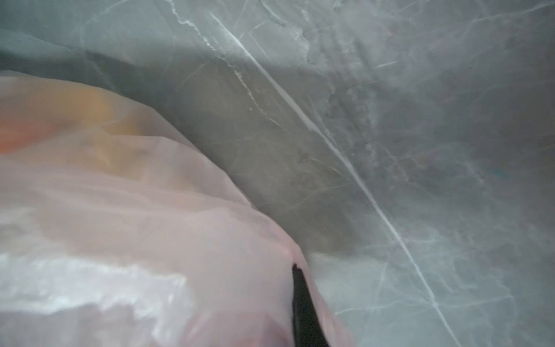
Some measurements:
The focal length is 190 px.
Give me the depth of pixel (318, 182). Answer: 15.1 cm.
How far from the camera would you say pixel (516, 108) is? Answer: 13.2 cm.
How far back from the lens is pixel (441, 333)? Answer: 14.3 cm.
In three-dimensional space, how far apart are pixel (318, 182) and pixel (394, 167)? Answer: 5.6 cm.
From pixel (441, 333), how far is pixel (403, 226)? Answer: 7.9 cm.
